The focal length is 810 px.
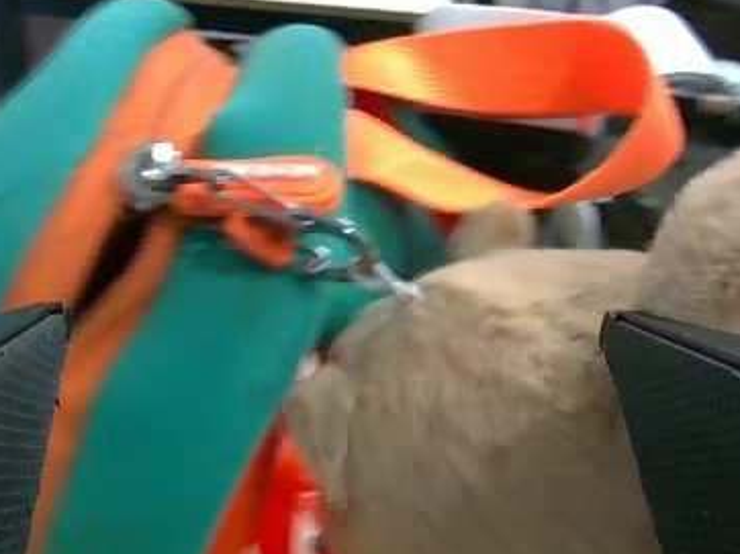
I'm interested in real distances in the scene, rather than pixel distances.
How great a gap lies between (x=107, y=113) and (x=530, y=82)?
91 millimetres

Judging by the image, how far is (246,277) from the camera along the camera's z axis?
0.12 meters

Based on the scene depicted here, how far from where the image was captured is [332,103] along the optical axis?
0.503ft

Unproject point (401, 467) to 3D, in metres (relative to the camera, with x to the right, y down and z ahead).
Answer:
(0.004, 0.027, 0.114)

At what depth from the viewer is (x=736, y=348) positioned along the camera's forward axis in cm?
8.7

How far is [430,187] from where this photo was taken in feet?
0.52

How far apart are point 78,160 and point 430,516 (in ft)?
0.26

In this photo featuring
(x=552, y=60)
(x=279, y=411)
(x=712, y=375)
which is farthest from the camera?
(x=552, y=60)

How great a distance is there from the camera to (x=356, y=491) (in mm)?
117

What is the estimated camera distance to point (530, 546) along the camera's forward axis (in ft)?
0.35

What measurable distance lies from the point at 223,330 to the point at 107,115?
0.163 feet

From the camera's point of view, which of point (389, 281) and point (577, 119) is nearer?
point (389, 281)

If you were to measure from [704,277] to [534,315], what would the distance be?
0.02 m

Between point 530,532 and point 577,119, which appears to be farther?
point 577,119

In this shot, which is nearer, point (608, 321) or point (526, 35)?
point (608, 321)

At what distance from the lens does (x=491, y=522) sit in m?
0.11

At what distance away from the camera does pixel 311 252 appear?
12.5cm

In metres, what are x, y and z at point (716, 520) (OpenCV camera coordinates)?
(0.034, 0.024, 0.084)

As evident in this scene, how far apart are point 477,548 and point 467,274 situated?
3.9cm

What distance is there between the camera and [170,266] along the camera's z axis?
123 mm

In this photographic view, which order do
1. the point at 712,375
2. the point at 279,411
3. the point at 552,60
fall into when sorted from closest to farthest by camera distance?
the point at 712,375 → the point at 279,411 → the point at 552,60

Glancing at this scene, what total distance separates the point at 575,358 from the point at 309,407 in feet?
0.13

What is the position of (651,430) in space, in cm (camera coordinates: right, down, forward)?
(3.2, 1.8, 9.7)
